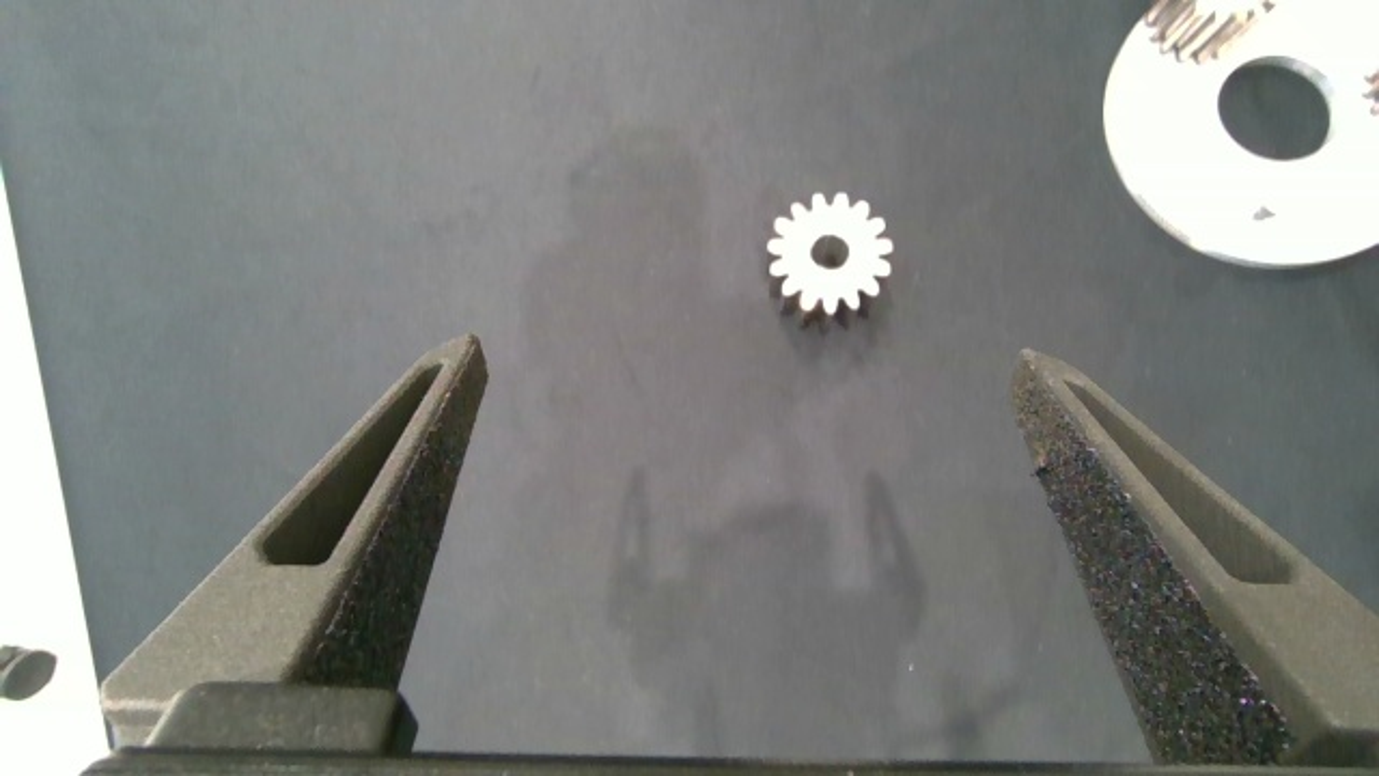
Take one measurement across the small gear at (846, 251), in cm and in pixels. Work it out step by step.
Real size ≈ 5.0 cm
Edges: (771, 266), (891, 243)
Size in pixels = √((891 − 771)² + (266 − 243)²) = 122 px
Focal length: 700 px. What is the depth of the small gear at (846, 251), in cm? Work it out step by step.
Distance from the camera = focal length × real size / size in pixels = 700 × 5.0 / 122 = 28.7 cm
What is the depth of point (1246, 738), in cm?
7.0
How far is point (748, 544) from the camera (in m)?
0.302
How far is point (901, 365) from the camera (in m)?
0.308
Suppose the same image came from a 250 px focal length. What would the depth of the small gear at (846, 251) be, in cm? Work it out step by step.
Distance from the camera = focal length × real size / size in pixels = 250 × 5.0 / 122 = 10.2 cm
